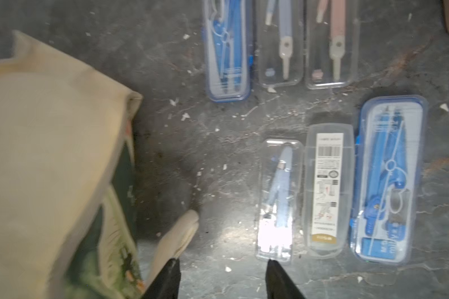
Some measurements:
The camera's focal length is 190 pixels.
[request] left/right distance from the fingertips to the labelled case located at (x=329, y=189)
Measure in mm. Reply in plain English.
[reply] Measured sideways from the fingers, the position of the labelled case located at (x=329, y=189) is 112 millimeters right.
[request] Compared with the jaws, is the blue case located at (x=389, y=178) on the left or the right? Reply in plain English.
[reply] From the hand's current position, the blue case located at (x=389, y=178) is to the right.
[request] Would the gripper still be short of the blue case located at (x=389, y=178) after advancing 60 millimeters in the direction it points? Return a boolean.
[reply] True
